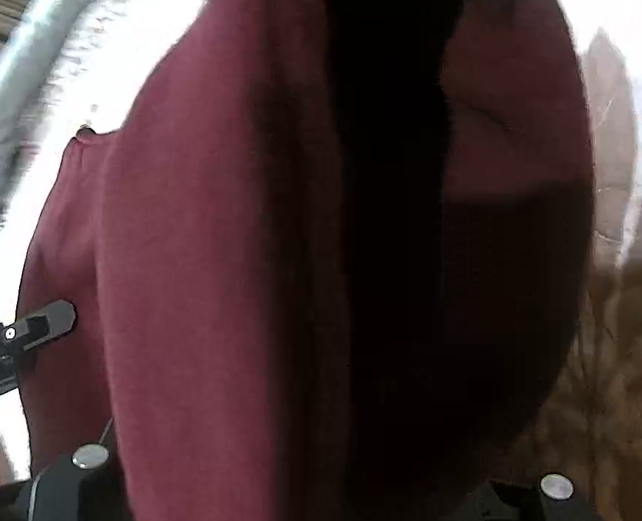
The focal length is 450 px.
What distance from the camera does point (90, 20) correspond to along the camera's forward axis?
1.761ft

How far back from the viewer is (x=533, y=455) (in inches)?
4.77

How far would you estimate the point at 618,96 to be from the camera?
120mm

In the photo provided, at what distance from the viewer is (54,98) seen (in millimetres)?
615

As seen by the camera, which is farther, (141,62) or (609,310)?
(141,62)

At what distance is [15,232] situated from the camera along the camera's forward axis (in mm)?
624

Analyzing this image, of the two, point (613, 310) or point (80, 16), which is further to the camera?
point (80, 16)

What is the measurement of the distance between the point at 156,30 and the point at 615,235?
478mm

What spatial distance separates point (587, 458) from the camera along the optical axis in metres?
0.109

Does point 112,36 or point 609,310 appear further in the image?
point 112,36

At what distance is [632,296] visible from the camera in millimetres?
110

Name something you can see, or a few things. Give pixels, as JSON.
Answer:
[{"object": "pants", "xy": [330, 221]}]

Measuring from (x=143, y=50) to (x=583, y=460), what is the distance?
519 mm

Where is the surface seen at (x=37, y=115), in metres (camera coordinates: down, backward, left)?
(-0.256, -0.643, 0.482)

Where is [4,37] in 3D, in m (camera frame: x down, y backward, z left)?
(-0.686, -0.993, 0.924)

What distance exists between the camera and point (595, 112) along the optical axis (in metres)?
0.127

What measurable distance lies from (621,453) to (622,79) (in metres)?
0.117

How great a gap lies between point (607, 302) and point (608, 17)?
10.2cm
